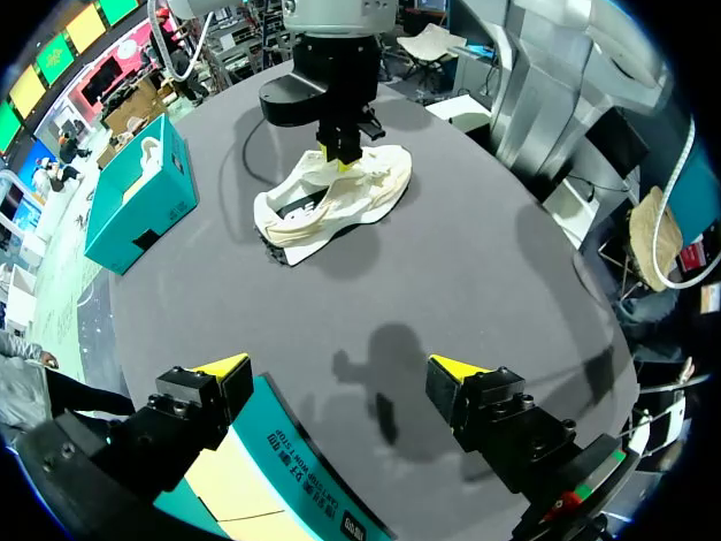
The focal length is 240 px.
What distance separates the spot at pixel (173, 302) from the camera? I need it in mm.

Looking through the camera, the spot at pixel (173, 302) is about 369 millimetres away.

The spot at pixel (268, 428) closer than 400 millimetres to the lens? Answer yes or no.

yes

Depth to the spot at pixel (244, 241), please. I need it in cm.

Relative to the camera, the spot at pixel (244, 241) sits at a depth of 40.5 centimetres.

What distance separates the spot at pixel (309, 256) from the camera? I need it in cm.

The spot at pixel (309, 256) sits 38.7 centimetres from the camera.

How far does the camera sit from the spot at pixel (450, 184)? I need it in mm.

From where the picture was taken, the spot at pixel (450, 184) is about 424 millimetres away.

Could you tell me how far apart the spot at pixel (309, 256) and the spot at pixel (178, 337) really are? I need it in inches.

Measured in 3D, the distance from the spot at pixel (309, 256) to the spot at pixel (178, 337) is 11.6 inches.

